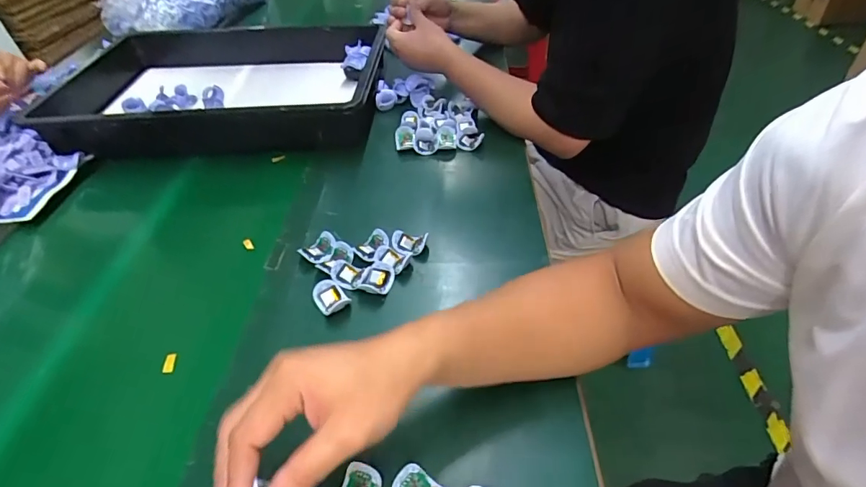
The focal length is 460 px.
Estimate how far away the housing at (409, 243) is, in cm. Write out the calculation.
Endpoints: (390, 242), (426, 242)
Actual size ~ 4.2 cm
Size in pixels = 426 - 390 = 36 px
Depth = focal length * actual size / size in pixels = 460 * 4.2 / 36 = 53.7 cm
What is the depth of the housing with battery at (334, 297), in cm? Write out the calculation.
Endpoints: (317, 282), (340, 311)
Actual size ~ 3.9 cm
Size in pixels = sqrt((340 - 317)**2 + (311 - 282)**2) = 37 px
Depth = focal length * actual size / size in pixels = 460 * 3.9 / 37 = 48.5 cm
